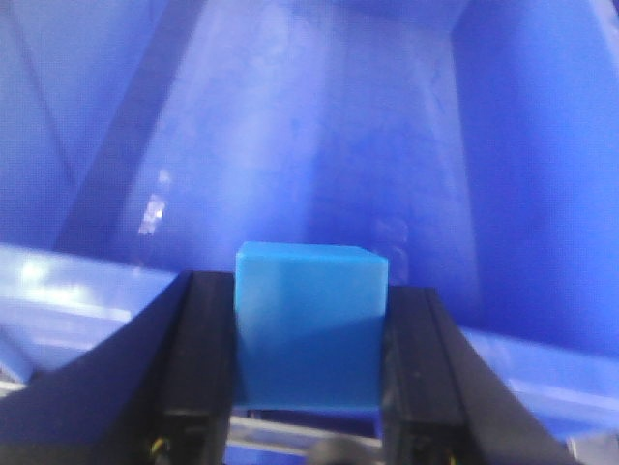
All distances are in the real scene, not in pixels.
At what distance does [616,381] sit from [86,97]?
0.333 meters

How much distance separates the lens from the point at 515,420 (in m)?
0.068

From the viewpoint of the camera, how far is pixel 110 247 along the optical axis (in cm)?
32.8

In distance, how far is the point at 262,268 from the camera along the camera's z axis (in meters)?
0.097

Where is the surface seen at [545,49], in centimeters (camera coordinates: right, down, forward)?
(18.1, -11.7, 35.2)

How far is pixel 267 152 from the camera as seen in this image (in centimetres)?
40.2

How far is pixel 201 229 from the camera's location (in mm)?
350

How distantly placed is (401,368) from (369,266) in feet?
0.072

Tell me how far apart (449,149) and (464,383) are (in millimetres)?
395

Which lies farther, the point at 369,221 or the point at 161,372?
the point at 369,221

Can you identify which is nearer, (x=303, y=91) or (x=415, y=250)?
(x=415, y=250)

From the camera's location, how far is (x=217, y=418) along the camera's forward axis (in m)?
0.076

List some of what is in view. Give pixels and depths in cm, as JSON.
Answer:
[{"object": "blue block", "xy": [309, 324], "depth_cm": 10.1}, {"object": "large blue bin", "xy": [319, 146], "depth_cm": 41.7}]

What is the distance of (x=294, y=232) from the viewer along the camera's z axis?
0.364 meters

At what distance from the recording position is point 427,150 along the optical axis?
44.1 centimetres

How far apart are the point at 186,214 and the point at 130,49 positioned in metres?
0.153

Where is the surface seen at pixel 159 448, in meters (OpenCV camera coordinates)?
(-0.021, 0.036, 0.074)

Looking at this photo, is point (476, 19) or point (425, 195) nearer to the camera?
point (425, 195)
